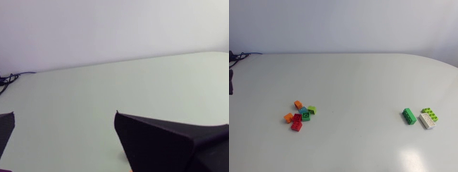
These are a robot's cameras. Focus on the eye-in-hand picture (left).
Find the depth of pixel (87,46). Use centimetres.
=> About 75.1 centimetres from the camera.
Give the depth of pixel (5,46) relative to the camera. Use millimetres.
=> The camera is 664 millimetres from pixel (5,46).
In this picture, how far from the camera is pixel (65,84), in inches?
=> Depth: 26.3 inches.
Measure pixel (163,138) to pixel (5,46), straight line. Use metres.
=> About 0.855 metres.
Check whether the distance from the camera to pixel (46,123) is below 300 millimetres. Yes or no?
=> No
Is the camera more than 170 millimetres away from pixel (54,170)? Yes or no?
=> Yes
